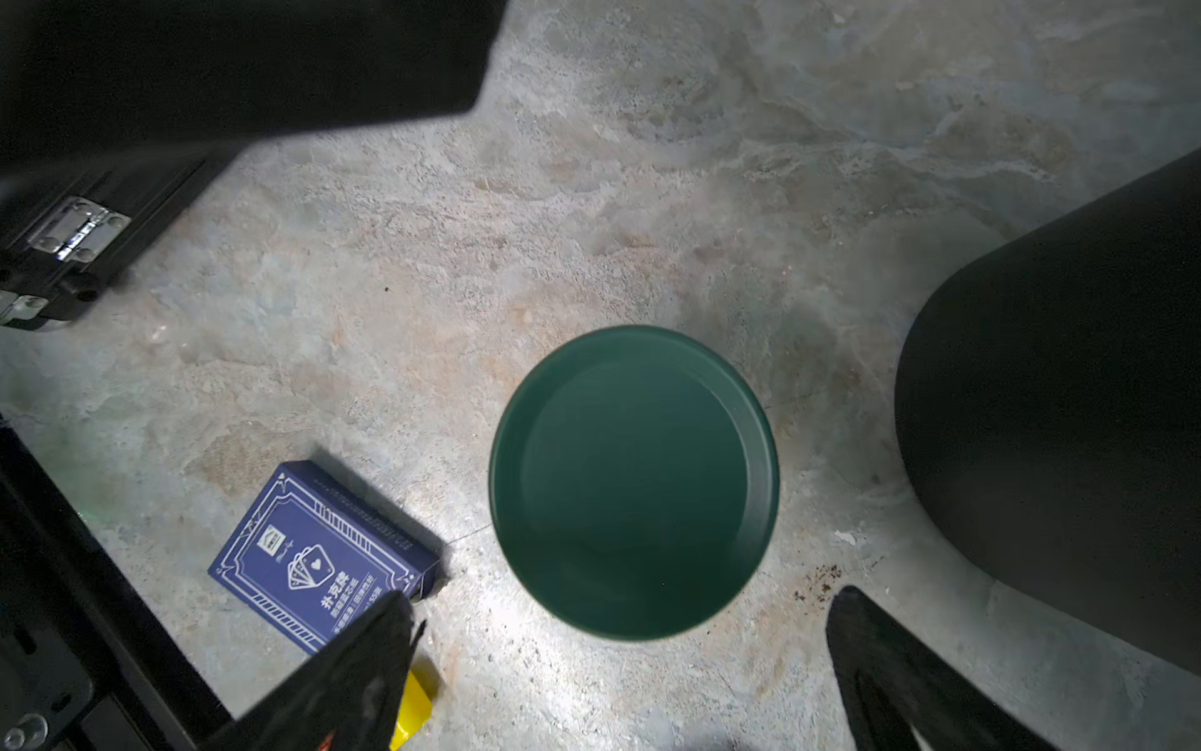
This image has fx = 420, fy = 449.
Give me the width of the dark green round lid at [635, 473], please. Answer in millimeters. 87 millimeters.
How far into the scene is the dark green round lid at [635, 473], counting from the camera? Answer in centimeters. 13.1 centimeters.
